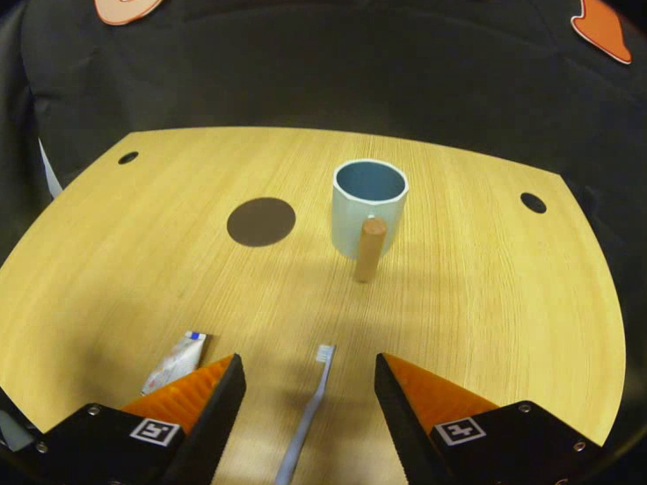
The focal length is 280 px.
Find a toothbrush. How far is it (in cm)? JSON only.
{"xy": [325, 351], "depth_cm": 23.8}
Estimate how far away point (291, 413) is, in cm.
19.8
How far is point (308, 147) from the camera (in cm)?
48.0
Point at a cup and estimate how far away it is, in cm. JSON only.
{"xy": [368, 180], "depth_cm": 30.8}
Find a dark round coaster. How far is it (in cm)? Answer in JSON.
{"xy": [263, 220], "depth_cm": 35.9}
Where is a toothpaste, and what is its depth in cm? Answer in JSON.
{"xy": [181, 363], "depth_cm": 20.8}
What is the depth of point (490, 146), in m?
0.421
